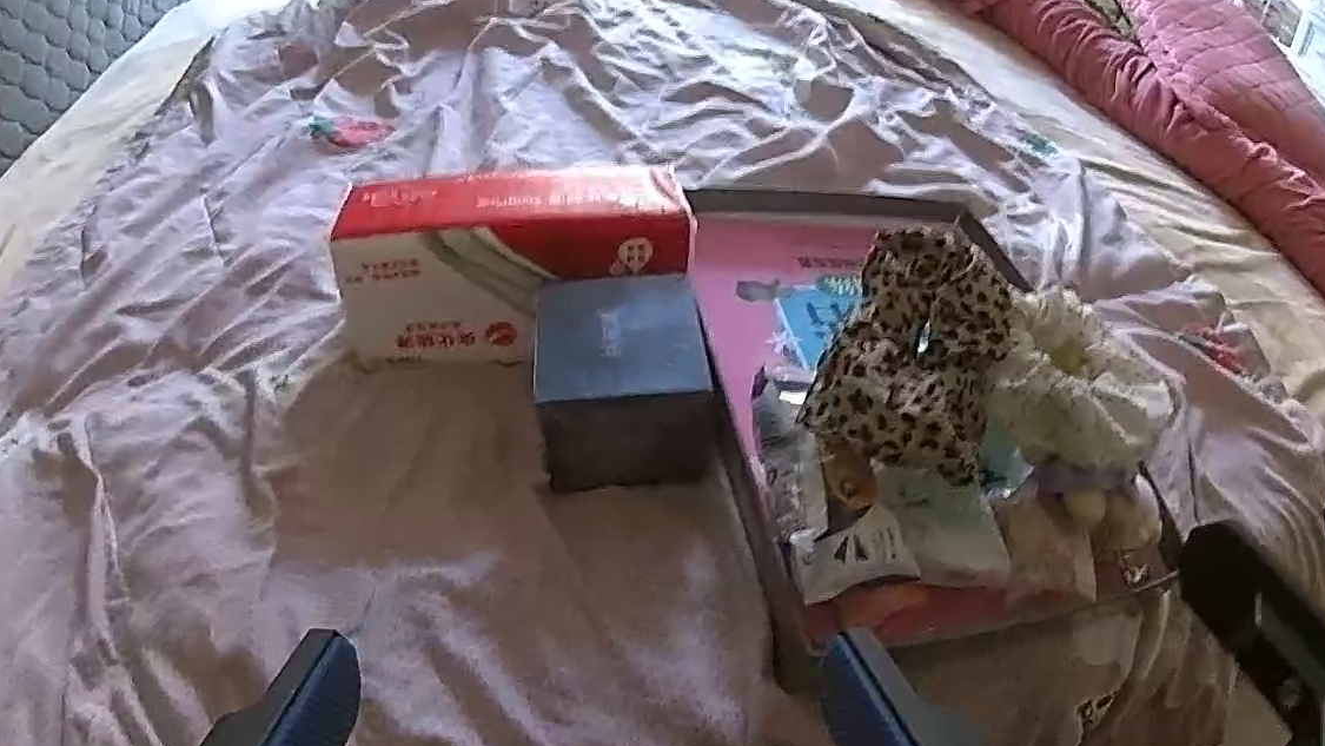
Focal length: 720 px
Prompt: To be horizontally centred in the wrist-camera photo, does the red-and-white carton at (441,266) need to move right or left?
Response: Right.

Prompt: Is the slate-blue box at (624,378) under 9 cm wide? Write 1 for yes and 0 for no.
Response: 1

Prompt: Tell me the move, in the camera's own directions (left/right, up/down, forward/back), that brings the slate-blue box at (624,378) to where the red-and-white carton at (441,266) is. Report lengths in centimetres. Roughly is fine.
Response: 9 cm to the left, 6 cm up, 4 cm forward.

